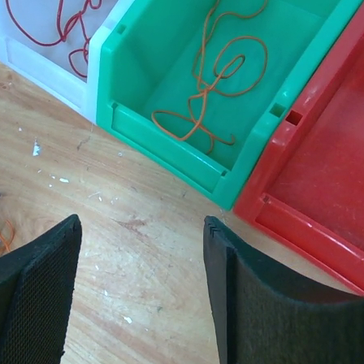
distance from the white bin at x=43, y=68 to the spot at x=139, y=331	21.6 cm
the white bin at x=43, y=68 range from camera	27.0 cm
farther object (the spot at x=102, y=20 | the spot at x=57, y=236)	the spot at x=102, y=20
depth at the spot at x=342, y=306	4.3 cm
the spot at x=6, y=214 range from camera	29.7 cm
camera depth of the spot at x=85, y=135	29.9 cm
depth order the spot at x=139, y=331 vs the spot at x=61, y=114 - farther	the spot at x=61, y=114
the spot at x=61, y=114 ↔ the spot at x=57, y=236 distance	22.2 cm
